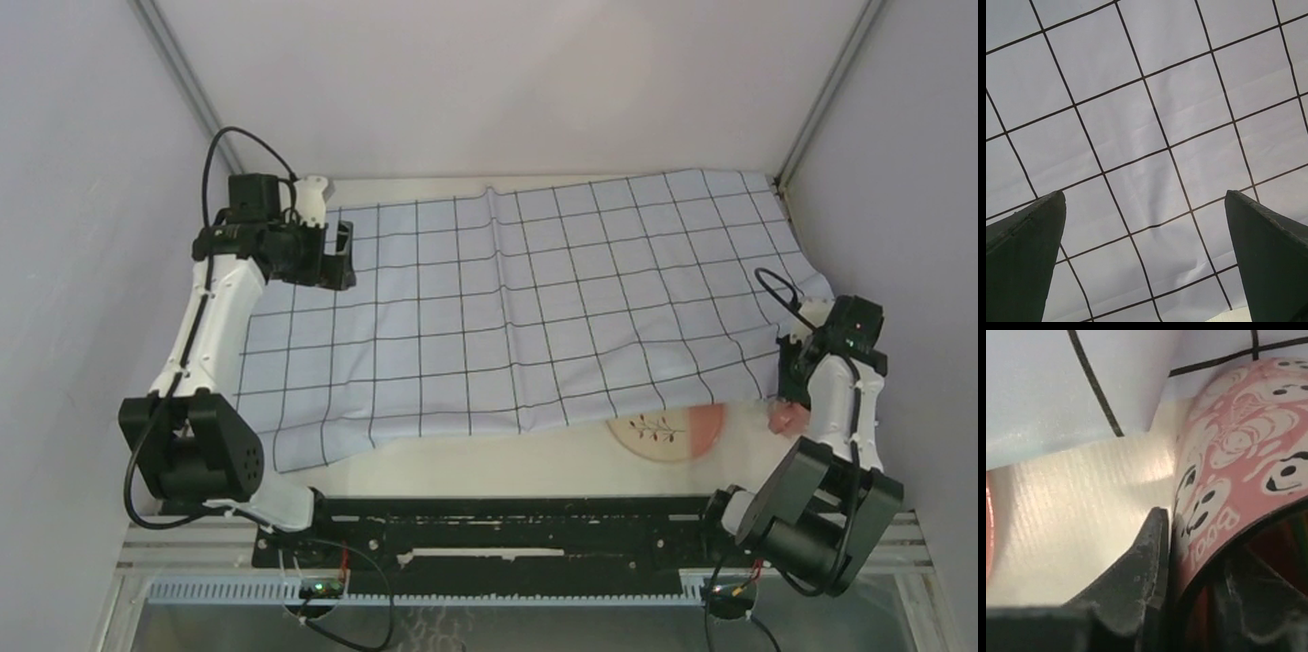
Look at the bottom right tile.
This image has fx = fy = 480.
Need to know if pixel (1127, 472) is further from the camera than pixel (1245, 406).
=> Yes.
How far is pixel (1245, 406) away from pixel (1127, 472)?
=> Around 82 millimetres.
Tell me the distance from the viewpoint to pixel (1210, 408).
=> It's 155 millimetres away.
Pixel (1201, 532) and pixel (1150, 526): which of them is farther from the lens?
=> Pixel (1150, 526) is the more distant one.
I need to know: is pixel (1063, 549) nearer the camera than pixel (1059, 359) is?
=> No.
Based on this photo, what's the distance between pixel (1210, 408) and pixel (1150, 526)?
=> Approximately 53 millimetres.
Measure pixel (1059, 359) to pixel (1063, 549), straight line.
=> Roughly 92 millimetres.
